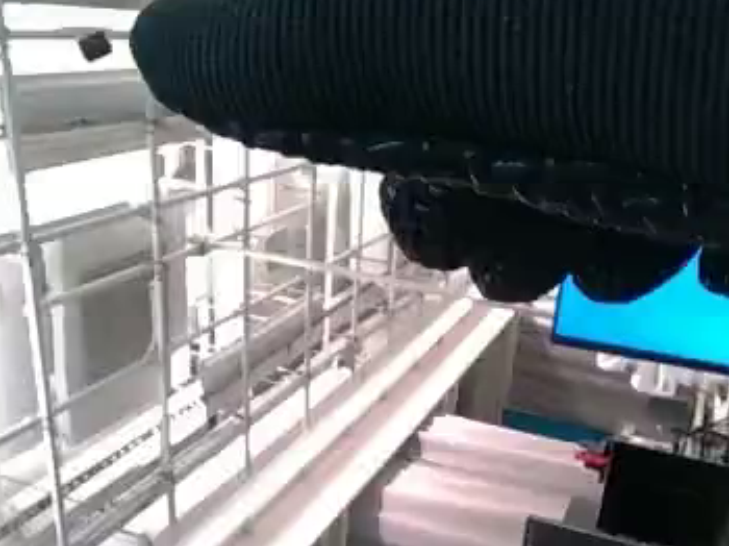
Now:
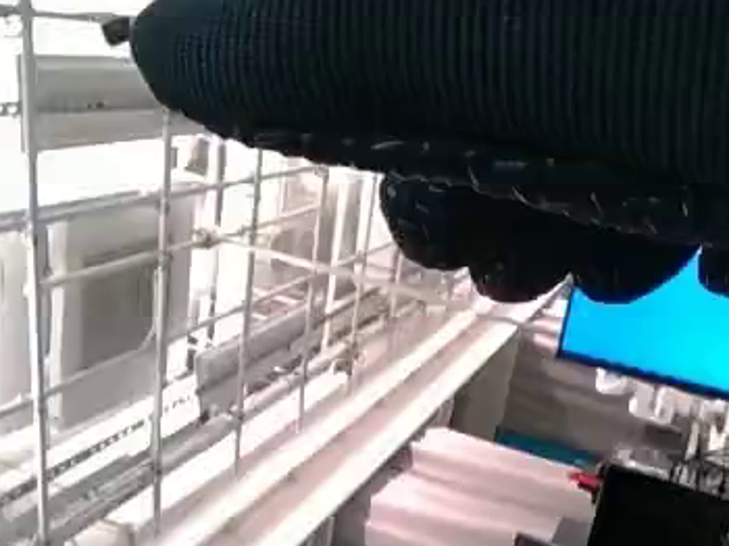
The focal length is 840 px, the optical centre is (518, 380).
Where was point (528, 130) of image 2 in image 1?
on the gripper
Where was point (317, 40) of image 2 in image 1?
on the gripper
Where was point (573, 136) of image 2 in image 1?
on the gripper
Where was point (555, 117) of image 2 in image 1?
on the gripper
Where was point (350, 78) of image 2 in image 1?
on the gripper
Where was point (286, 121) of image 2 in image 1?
on the gripper
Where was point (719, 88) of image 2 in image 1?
on the gripper
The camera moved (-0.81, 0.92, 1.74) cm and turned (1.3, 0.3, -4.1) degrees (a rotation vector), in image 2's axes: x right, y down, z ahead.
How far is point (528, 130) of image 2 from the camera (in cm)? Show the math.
Match in image 1: it moves with the camera, so can't triangulate
Depth by eye ≈ 6.5 cm
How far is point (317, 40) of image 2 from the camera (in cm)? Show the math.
Match in image 1: it moves with the camera, so can't triangulate
Depth by eye ≈ 6.8 cm
